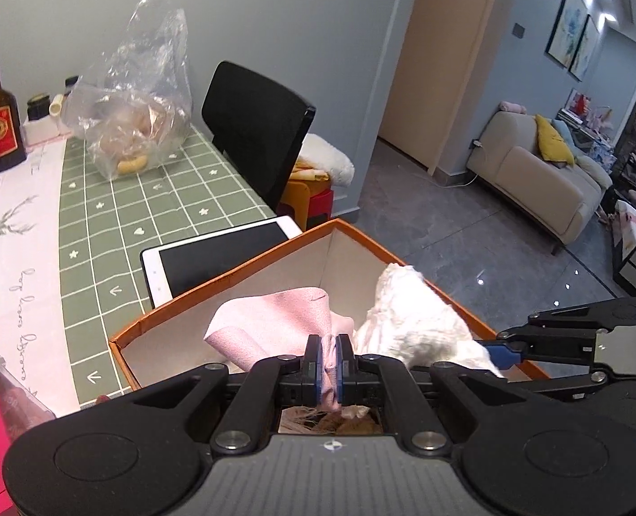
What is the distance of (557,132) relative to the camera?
2.175 meters

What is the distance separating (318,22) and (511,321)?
5.008 ft

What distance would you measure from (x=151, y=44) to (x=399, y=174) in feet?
6.364

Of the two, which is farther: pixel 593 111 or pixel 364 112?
pixel 593 111

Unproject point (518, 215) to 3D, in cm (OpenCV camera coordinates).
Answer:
(151.0, -33.1, 220.0)

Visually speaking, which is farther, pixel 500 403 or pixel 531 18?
pixel 531 18

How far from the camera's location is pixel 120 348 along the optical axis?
0.578 feet

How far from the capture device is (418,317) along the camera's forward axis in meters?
0.172

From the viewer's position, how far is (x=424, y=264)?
1.610 metres

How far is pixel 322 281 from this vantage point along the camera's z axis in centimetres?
34.0

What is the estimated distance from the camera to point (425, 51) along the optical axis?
2.027 meters

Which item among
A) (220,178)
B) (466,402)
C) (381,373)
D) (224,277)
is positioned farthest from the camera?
(220,178)

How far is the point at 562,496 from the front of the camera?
0.034m

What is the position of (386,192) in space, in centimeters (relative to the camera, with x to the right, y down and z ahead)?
(42.8, -40.8, 203.5)

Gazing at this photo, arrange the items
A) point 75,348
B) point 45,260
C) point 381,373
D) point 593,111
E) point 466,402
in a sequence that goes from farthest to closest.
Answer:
point 593,111 > point 45,260 > point 75,348 > point 381,373 > point 466,402

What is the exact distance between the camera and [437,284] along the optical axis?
152.0 cm

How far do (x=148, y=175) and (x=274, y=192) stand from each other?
22.2 cm

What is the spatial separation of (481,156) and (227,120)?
210.9 centimetres

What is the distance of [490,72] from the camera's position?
5.690 ft

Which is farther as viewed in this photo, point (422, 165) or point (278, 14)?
point (422, 165)

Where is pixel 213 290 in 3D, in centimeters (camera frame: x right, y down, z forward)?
(-7.2, 2.2, 22.3)

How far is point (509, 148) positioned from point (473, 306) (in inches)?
50.57

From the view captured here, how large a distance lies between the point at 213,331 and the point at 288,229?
0.966 ft
